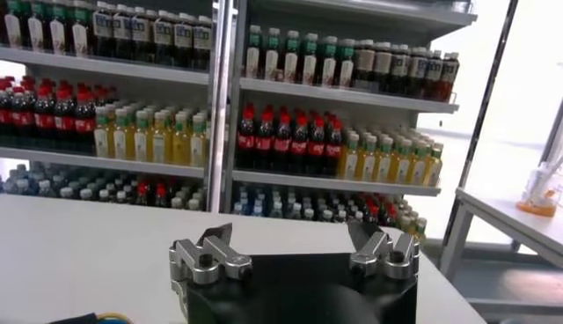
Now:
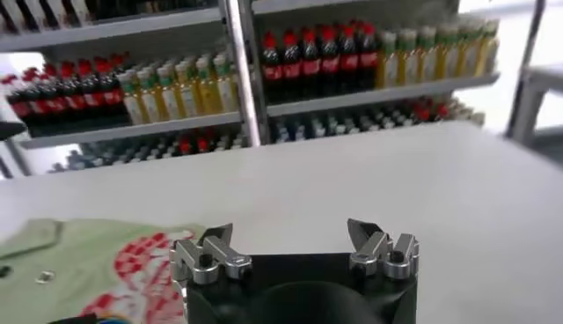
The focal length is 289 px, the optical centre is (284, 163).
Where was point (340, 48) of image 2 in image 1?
[310, 135]
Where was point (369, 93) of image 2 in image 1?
[329, 180]
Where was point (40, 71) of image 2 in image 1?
[16, 83]
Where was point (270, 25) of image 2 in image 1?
[254, 98]
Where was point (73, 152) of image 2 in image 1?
[21, 167]
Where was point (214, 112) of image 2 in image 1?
[180, 163]
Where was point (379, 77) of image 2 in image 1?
[340, 167]
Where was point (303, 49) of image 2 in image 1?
[277, 127]
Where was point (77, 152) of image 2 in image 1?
[26, 168]
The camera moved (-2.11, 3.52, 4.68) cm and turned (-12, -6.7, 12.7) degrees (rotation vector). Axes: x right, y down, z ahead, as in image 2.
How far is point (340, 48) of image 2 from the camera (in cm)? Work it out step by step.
Match in image 1: (310, 135)
Lens distortion: small
Without the rotation = (310, 135) rotated by (12, 6.7, -12.7) degrees = (332, 62)
Disparity in y = 62 - 48 = 14 px
Pixels from centre = 62 - 163 = -101 px
Depth = (focal length * move down - pixels from centre * move ahead) / disparity = (289 * 3.52 - (-101) * 4.68) / 14 = (1017.28 - (-472.68)) / 14 = 1489.96 / 14 = 106.4 cm
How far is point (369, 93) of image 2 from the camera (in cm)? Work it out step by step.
Match in image 1: (329, 180)
Lens distortion: small
Without the rotation = (329, 180) rotated by (12, 6.7, -12.7) degrees = (361, 105)
Disparity in y = 105 - 93 = 12 px
Pixels from centre = 105 - 163 = -58 px
Depth = (focal length * move down - pixels from centre * move ahead) / disparity = (289 * 3.52 - (-58) * 4.68) / 12 = (1017.28 - (-271.44)) / 12 = 1288.72 / 12 = 107.4 cm
